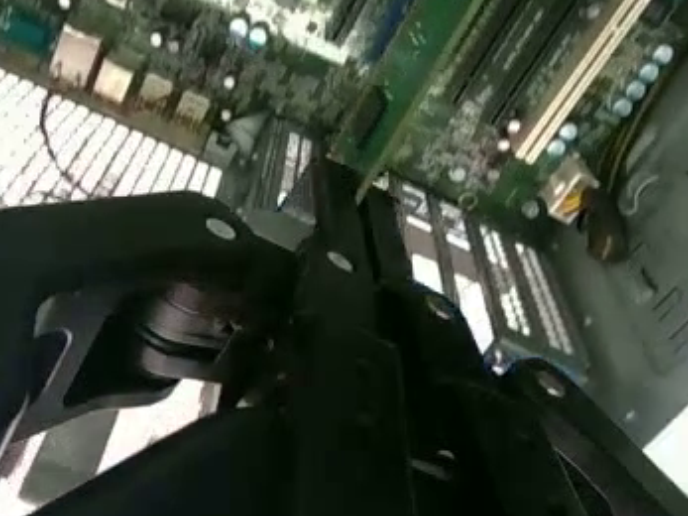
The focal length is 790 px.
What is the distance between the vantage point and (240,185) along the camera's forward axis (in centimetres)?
33.5

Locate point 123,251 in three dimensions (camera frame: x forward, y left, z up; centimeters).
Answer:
(9.5, 2.7, 0.1)

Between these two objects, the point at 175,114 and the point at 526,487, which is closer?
the point at 526,487

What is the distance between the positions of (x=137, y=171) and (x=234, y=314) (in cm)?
21.0

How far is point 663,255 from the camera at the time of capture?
1.029 ft

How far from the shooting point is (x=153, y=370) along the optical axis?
0.349 ft

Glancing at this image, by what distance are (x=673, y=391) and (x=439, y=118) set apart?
0.161 metres

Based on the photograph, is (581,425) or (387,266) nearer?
(581,425)

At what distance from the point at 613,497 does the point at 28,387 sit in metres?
0.077

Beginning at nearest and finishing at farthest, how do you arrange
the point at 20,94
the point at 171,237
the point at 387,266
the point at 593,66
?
the point at 171,237, the point at 387,266, the point at 20,94, the point at 593,66

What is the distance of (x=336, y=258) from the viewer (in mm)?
123

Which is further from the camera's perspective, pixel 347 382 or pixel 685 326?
pixel 685 326

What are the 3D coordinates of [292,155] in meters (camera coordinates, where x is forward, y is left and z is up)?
(0.341, 0.023, 0.044)

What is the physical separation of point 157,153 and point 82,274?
0.248m

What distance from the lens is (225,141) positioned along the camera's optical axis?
1.153 feet

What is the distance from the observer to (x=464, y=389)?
0.333 ft

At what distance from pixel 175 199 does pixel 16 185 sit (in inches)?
6.87

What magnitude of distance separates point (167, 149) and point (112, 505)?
0.918ft

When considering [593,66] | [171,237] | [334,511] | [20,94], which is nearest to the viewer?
[334,511]

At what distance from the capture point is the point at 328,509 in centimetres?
7.0

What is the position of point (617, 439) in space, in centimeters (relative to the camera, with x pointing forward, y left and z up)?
(11.6, -3.9, -2.6)

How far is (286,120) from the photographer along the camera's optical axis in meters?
0.369

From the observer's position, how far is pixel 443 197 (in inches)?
15.37
